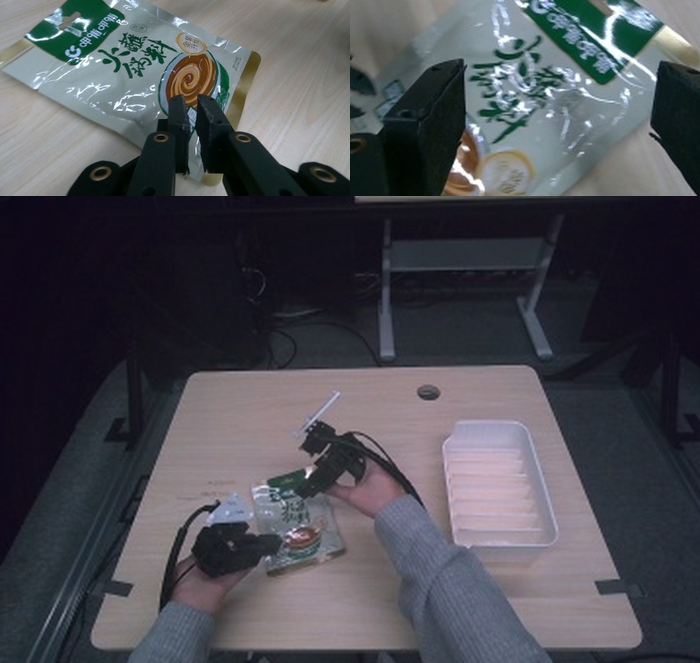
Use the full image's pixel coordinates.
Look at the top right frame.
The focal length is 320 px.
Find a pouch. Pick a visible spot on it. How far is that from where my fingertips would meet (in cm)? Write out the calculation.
Where the fingertips would meet: at (553, 75), depth ≈ 11.2 cm
Pouch: at (540, 94), depth ≈ 17.8 cm
Forward = object depth − fingertip depth = 17.8 − 11.2 = 6.6 cm
Right of the fingertips ≈ -0.2 cm
Down from the fingertips ≈ 1.4 cm
Total distance = √(forward² + right² + down²) = √(6.6² + (-0.2)² + 1.4²) = 6.7 cm
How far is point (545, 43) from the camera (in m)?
0.189
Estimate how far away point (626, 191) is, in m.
0.167
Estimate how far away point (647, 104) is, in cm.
17.9
